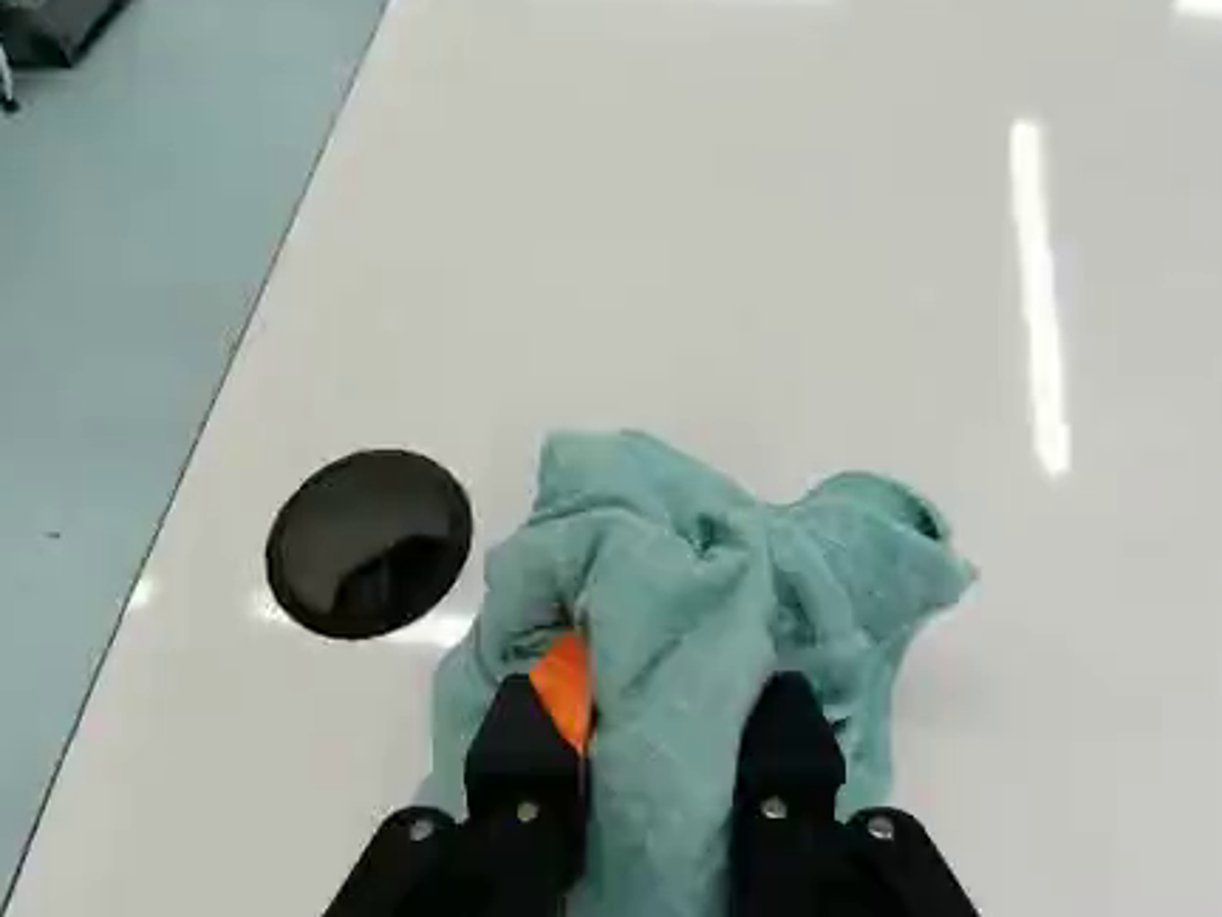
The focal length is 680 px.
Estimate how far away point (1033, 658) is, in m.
0.27
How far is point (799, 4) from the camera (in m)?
0.44
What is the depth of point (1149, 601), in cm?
27.4
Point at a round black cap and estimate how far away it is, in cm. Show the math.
Position in the image: (369, 547)
Endpoints: (292, 621), (446, 467)
Size in pixels = √((446 − 292)² + (621 − 467)²) = 218 px
Real size ≈ 9.0 cm
Distance from the camera = focal length × real size / size in pixels = 680 × 9.0 / 218 = 28.1 cm
